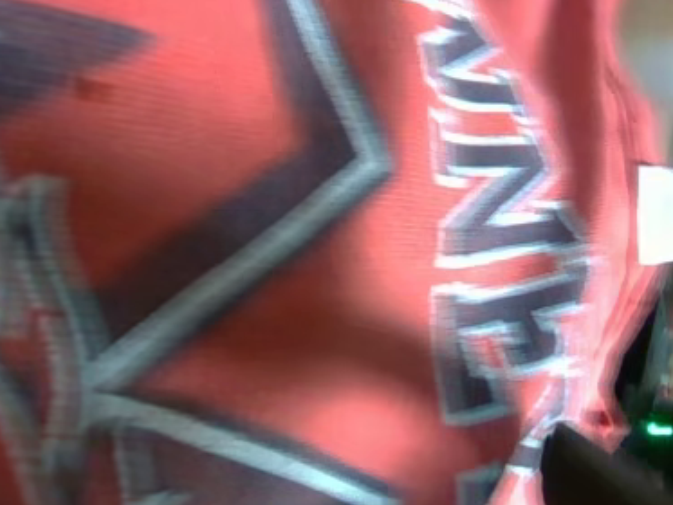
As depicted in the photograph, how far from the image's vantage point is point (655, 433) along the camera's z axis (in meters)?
0.34

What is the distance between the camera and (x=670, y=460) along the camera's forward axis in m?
0.33

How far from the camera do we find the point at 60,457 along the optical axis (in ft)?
0.23

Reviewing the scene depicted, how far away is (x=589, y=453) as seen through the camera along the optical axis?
81mm

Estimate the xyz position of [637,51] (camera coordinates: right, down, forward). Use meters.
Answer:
(0.204, -0.137, 0.394)

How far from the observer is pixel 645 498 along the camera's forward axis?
0.07 metres

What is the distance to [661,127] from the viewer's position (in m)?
0.49

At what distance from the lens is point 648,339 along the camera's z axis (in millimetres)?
366

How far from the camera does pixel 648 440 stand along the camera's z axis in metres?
0.34

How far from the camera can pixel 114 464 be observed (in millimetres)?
75
